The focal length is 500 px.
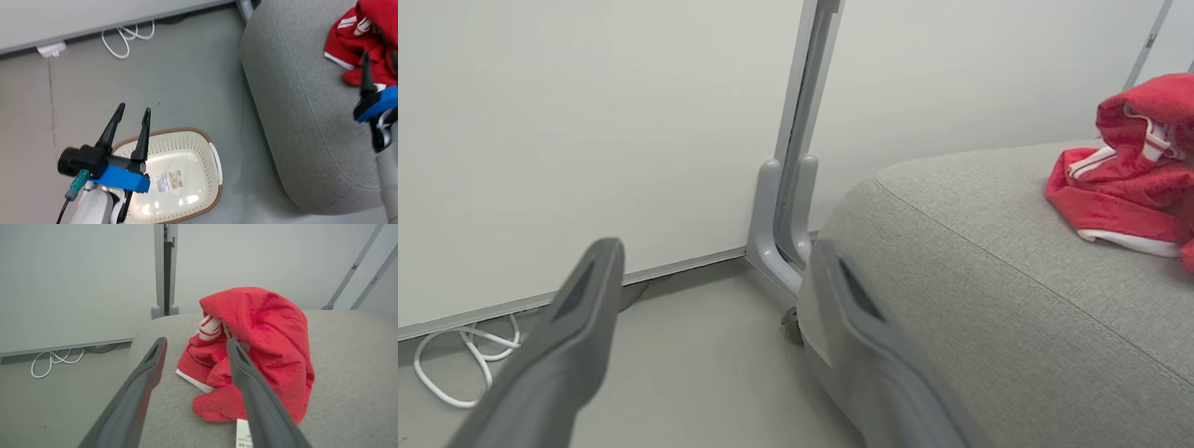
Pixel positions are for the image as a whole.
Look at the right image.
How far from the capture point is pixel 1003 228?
0.464 metres

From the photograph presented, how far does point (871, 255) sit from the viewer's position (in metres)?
0.525

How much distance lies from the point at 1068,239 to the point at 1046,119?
92.5 cm

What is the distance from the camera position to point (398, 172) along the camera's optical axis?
1.528 feet

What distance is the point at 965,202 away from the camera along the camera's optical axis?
1.647ft

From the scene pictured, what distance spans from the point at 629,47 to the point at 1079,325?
52.1 centimetres

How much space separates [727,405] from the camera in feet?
2.146

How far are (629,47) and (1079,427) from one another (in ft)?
1.844

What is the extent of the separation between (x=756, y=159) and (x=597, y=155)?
0.256 meters

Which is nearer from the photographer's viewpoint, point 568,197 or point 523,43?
point 523,43

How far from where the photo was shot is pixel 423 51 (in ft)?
1.417

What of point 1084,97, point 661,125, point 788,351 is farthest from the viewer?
point 1084,97

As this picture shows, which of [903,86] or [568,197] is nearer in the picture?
[568,197]

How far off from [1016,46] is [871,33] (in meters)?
0.403

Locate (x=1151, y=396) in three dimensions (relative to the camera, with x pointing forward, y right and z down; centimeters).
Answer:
(34.9, 23.3, 11.3)

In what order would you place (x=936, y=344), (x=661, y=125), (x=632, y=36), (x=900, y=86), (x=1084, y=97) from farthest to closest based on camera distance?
(x=1084, y=97), (x=900, y=86), (x=661, y=125), (x=632, y=36), (x=936, y=344)

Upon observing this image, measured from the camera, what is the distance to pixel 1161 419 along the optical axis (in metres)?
0.341

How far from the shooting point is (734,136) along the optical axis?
723mm

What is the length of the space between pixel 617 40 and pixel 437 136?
0.221 m

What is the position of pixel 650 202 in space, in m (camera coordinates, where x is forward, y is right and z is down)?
(0.686, -0.208, -0.031)

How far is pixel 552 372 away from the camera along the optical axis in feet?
0.229

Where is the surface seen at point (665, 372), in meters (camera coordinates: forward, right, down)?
(0.679, -0.183, 0.208)

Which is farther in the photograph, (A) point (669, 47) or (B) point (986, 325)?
(A) point (669, 47)
